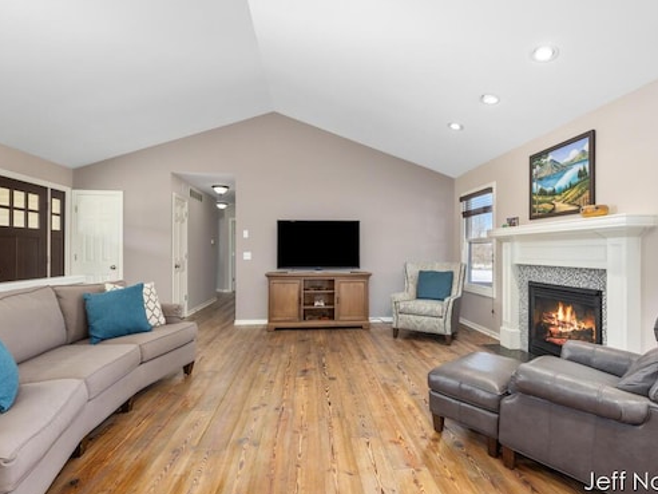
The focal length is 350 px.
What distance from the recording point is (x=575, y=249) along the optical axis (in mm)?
2987

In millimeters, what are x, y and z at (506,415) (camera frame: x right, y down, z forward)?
(922, 876, 1781)

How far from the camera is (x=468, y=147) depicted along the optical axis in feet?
14.4

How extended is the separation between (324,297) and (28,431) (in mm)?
3882

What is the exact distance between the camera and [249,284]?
5333 millimetres

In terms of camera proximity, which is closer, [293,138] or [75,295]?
[75,295]

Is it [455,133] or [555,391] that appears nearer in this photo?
[555,391]

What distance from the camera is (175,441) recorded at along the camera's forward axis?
2096 millimetres

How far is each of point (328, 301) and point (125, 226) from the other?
128 inches

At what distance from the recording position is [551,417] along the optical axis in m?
1.61

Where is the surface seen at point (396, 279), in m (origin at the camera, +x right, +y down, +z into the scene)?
(1.07, 0.51, 5.50)

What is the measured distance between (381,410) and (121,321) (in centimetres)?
207

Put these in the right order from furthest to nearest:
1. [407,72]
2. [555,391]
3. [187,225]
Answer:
[187,225]
[407,72]
[555,391]

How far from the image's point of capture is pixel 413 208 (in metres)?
5.53

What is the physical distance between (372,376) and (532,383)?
1.65 metres

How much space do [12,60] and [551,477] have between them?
15.5 feet

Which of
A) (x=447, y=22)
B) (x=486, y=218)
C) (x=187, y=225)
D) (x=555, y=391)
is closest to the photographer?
(x=555, y=391)

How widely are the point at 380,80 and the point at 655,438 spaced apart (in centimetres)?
330

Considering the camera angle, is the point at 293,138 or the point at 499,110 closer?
the point at 499,110

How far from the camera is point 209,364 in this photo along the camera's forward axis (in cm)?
349

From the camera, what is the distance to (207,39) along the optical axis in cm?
330

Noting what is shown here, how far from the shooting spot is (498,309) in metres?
4.31

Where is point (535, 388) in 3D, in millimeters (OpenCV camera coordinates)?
(991, 679, 1639)
